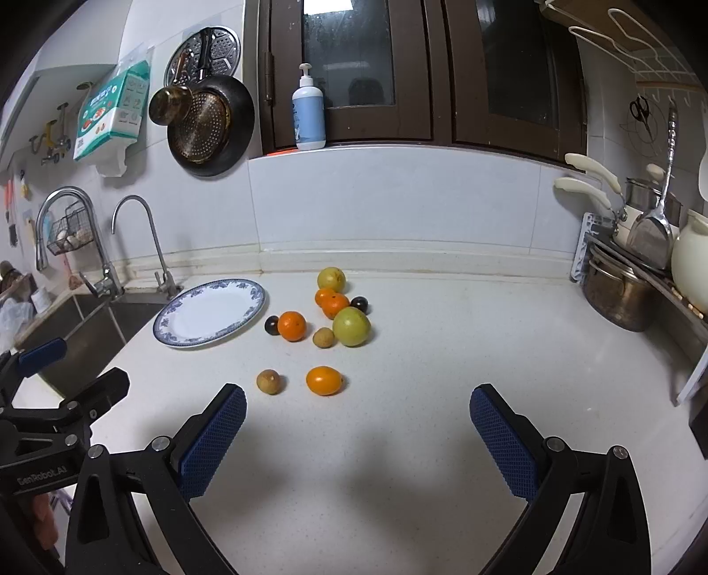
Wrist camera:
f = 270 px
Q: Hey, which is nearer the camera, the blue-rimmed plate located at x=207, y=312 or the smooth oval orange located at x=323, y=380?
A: Measured from the camera, the closer of the blue-rimmed plate located at x=207, y=312 and the smooth oval orange located at x=323, y=380 is the smooth oval orange.
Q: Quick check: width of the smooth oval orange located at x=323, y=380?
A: The span of the smooth oval orange located at x=323, y=380 from edge to edge is 1.5 inches.
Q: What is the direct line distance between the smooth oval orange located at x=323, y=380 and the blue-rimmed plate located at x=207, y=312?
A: The vector from the smooth oval orange located at x=323, y=380 to the blue-rimmed plate located at x=207, y=312 has a length of 11.4 inches.
